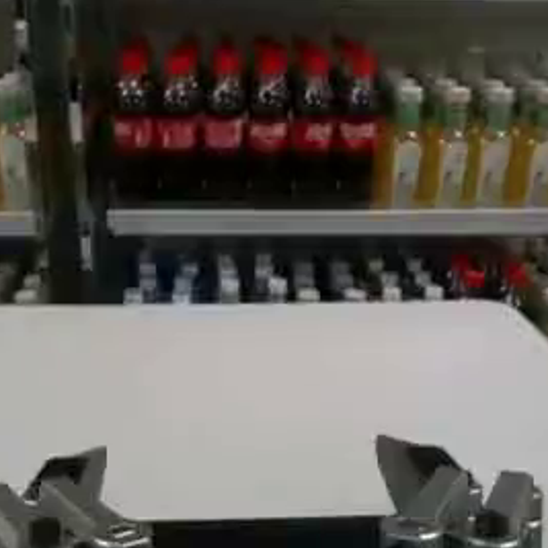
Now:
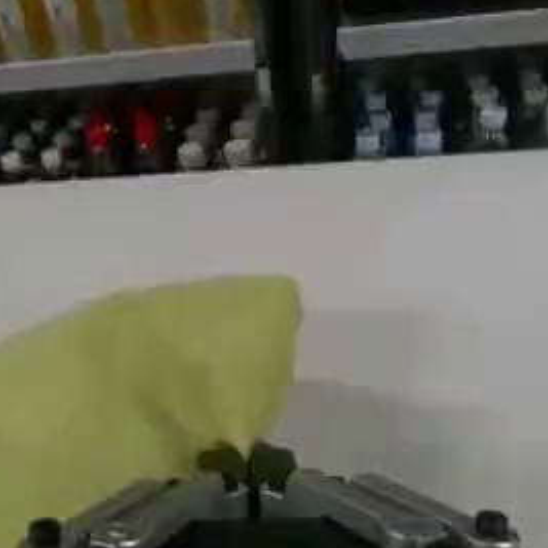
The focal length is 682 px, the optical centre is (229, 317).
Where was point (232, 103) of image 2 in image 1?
[27, 260]
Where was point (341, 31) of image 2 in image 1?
[110, 213]
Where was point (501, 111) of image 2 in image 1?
[235, 282]
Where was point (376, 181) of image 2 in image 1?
[72, 317]
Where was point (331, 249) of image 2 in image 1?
[25, 357]
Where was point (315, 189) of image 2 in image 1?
[29, 320]
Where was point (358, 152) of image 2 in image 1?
[125, 306]
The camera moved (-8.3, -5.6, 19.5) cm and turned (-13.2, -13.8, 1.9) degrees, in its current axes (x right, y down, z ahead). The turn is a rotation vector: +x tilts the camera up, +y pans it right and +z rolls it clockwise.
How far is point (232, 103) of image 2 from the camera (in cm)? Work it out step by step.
Match in image 1: (27, 260)
Lens distortion: small
Without the rotation = (27, 260) rotated by (13.2, 13.8, -1.9) degrees = (188, 105)
Disparity in x = 188 − 232 = -44 px
Pixels from centre = 188 − 229 = -41 px
Depth = (focal length × move right − pixels from centre × move ahead) ÷ disparity = (682 × (-8.3) − (-41) × 19.5) ÷ (-44) = (-5660.6 − (-799.5)) ÷ (-44) = -4861.1 ÷ (-44) = 110.5 cm
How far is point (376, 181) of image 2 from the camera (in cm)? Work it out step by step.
Match in image 1: (72, 317)
Lens distortion: small
Without the rotation = (72, 317) rotated by (13.2, 13.8, -1.9) degrees = (235, 161)
Disparity in x = 235 − 376 = -141 px
Pixels from centre = 235 − 229 = 6 px
Depth = (focal length × move right − pixels from centre × move ahead) ÷ disparity = (682 × (-8.3) − 6 × 19.5) ÷ (-141) = (-5660.6 − 117) ÷ (-141) = -5777.6 ÷ (-141) = 41.0 cm
